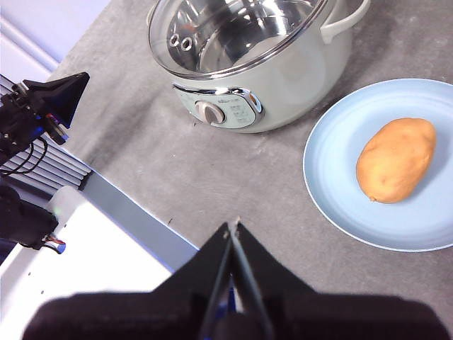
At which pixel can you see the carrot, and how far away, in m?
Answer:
There isn't a carrot in this view.
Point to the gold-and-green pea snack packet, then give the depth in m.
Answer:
No gold-and-green pea snack packet in view, so I can't say.
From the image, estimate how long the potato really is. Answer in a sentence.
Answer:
Measured along its longest side, the potato is about 0.095 m.
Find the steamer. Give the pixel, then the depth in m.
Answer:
x=261, y=78, 0.344 m
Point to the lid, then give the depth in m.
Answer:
x=234, y=32, 0.504 m
